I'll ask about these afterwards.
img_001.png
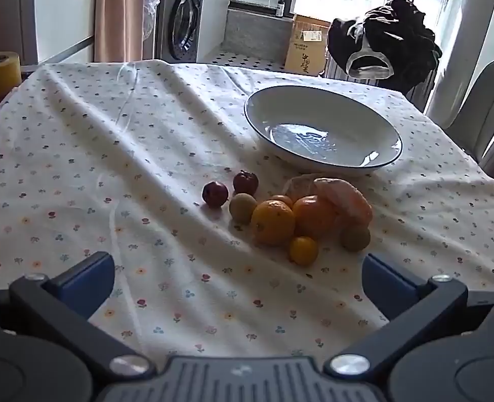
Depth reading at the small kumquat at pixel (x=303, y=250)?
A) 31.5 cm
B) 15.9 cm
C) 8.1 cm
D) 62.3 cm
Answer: A)
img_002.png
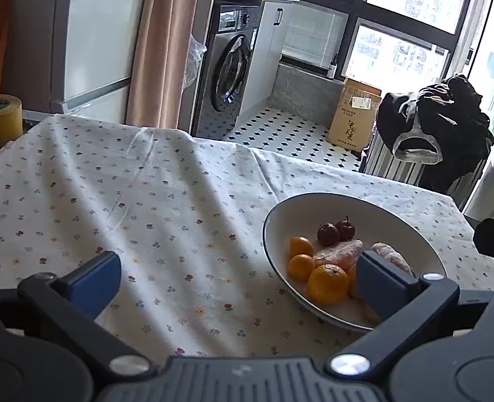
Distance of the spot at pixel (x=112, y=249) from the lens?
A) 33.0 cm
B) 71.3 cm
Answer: A)
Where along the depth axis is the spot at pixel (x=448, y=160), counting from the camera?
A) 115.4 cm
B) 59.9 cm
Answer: A)
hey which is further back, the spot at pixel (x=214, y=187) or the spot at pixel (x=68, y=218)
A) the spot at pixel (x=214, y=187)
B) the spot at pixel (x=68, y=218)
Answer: A)
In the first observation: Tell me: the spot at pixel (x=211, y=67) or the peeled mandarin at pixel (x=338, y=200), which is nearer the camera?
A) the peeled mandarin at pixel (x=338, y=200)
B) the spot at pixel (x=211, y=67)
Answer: A)
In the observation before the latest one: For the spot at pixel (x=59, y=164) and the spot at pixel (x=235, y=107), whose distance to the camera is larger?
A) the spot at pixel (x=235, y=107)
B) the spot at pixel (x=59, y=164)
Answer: A)
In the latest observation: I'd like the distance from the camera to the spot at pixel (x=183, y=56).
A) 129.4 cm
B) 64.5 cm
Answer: A)
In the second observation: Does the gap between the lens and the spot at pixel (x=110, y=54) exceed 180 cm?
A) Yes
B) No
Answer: B)
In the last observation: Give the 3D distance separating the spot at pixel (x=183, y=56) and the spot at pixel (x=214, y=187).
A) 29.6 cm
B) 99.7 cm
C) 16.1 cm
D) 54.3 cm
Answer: B)
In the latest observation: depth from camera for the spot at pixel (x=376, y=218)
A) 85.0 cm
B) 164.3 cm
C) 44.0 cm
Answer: C)
